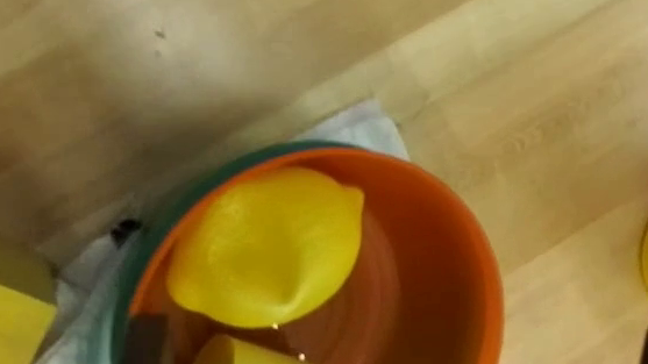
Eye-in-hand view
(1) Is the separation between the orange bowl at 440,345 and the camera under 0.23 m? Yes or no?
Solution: No
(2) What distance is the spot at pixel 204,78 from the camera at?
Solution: 0.291 m
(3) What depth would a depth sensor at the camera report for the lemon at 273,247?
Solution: 0.243 m
